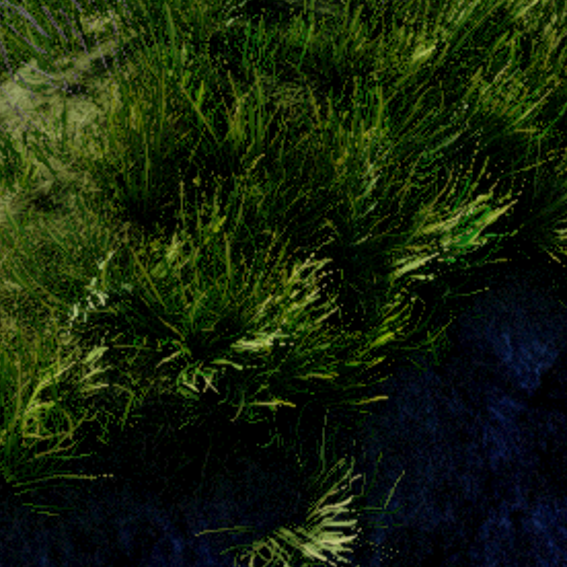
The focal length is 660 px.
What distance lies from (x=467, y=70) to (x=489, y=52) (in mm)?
328

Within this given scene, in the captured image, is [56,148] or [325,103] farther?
[325,103]

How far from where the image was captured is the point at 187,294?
13.0ft

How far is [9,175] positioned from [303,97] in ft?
7.49

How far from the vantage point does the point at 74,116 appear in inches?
194

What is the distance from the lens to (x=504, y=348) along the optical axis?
5157 mm

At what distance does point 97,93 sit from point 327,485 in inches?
124

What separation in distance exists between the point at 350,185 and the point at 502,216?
1404 millimetres

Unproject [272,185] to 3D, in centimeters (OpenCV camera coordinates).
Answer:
(-11, -63, 432)

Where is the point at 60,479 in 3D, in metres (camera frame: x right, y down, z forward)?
(-1.24, 1.08, 3.46)

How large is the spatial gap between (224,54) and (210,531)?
11.7 ft

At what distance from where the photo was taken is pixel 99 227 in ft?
14.4

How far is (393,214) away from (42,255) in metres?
2.38

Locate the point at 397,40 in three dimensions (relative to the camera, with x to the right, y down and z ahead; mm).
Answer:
(858, -1952, 5519)

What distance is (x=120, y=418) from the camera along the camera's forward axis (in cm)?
355

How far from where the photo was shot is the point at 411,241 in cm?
441

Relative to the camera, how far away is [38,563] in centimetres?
333

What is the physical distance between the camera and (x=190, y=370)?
3988 mm

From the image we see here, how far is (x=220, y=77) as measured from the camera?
5070mm
